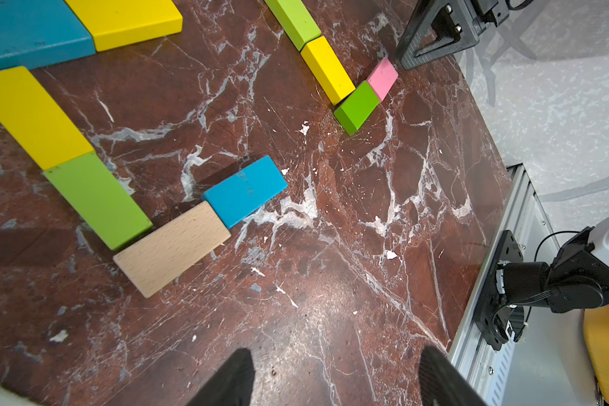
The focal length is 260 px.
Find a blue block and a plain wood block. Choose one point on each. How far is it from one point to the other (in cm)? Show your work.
Blue block: pixel (246, 190), depth: about 19.5 cm
Plain wood block: pixel (172, 249), depth: about 16.1 cm
Gap in the image plane: about 5.1 cm
Depth gap = 19.5 - 16.1 = 3.4 cm
Distance = sqrt(gap in the image plane^2 + depth gap^2) = sqrt(5.1^2 + 3.4^2) = 6.1 cm
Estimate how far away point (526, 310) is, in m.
0.477
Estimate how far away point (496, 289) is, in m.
0.402
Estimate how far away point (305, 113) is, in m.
0.259
